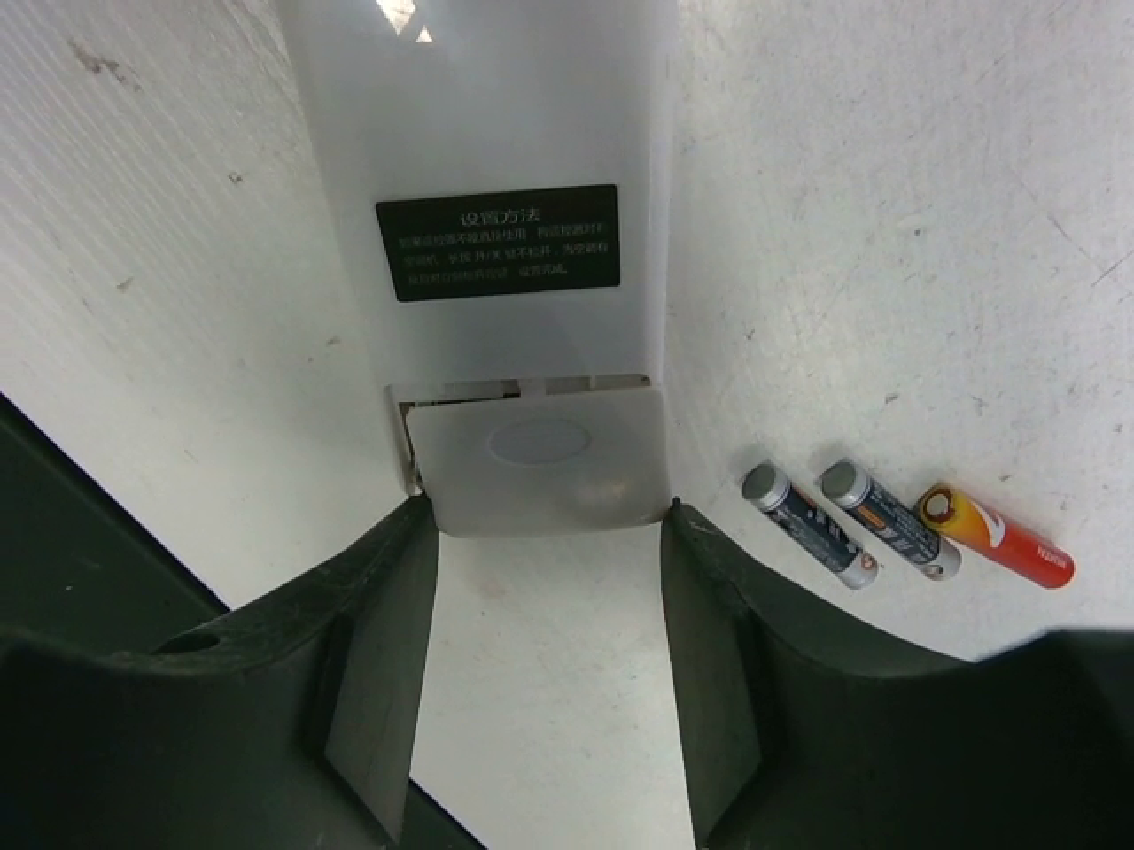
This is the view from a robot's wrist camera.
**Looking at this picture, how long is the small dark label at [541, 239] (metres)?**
0.037 m, roughly.

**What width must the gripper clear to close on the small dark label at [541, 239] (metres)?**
Roughly 0.016 m.

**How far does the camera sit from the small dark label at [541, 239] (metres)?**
The depth is 0.110 m.

